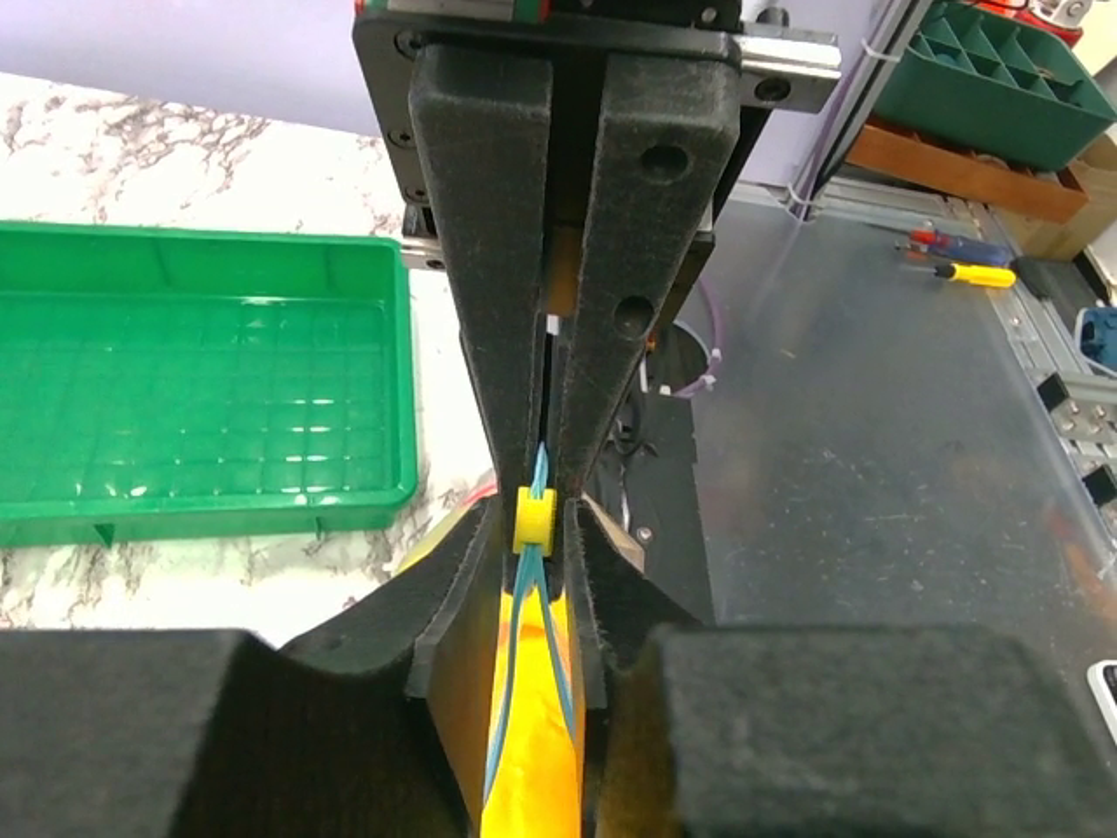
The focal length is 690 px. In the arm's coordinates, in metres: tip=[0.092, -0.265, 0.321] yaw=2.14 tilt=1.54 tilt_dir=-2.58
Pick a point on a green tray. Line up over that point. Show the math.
Green tray: pixel (203, 383)
Where the gripper would land: (529, 529)
Gap right in the picture ≈ -0.218 m
Gap up in the picture ≈ 0.264 m
Picture right, in the arm's axes = (cos(yaw), sin(yaw)) = (cos(2.14), sin(2.14)) = (-0.539, 0.842)
Picture up, in the arm's axes = (-sin(yaw), cos(yaw)) = (-0.842, -0.539)
Move = gap right · picture right + gap up · picture up = -0.218 · (-0.539, 0.842) + 0.264 · (-0.842, -0.539) = (-0.105, -0.326) m
Goal = tip + move = (0.092, -0.265) + (-0.105, -0.326) = (-0.013, -0.591) m
Length of the move = √((-0.105)² + (-0.326)²) = 0.342 m
Lined up already (within 0.02 m)? 0.342 ≥ 0.02, so no
